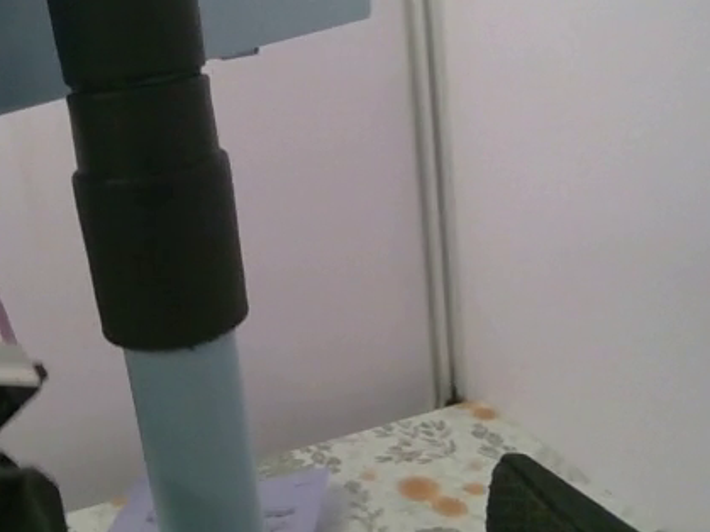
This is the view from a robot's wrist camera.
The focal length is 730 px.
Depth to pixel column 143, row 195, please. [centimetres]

9.8cm

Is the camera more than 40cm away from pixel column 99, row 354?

yes

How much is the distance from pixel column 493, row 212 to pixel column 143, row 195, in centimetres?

72.1cm

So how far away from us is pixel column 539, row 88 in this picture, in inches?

27.1in

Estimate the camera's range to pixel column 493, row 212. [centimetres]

79.6cm

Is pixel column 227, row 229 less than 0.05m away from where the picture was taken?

no

